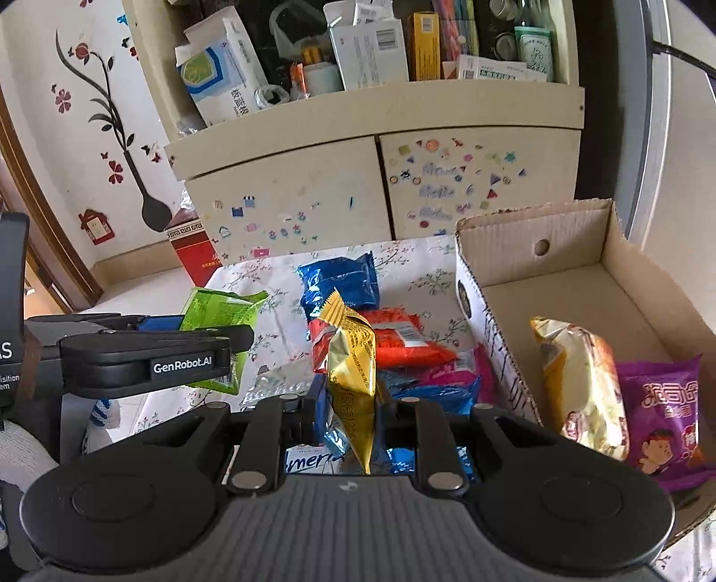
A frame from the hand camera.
distance from the spot at (594, 176) to the spot at (243, 190) (mm) = 541
camera proximity the spot at (243, 190) vs the spot at (404, 101) = spot at (404, 101)
far object the spot at (452, 194) vs the spot at (347, 374) = spot at (452, 194)
